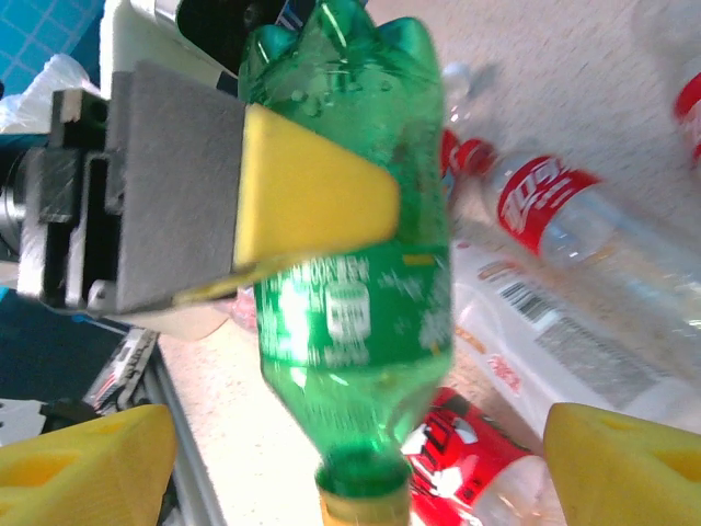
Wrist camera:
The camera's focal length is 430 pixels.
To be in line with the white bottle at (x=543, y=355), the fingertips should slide ten centimetres right.
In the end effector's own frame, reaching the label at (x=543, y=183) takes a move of twelve centimetres right, zero centimetres up and nineteen centimetres forward.
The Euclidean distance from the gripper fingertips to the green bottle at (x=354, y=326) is two centimetres.
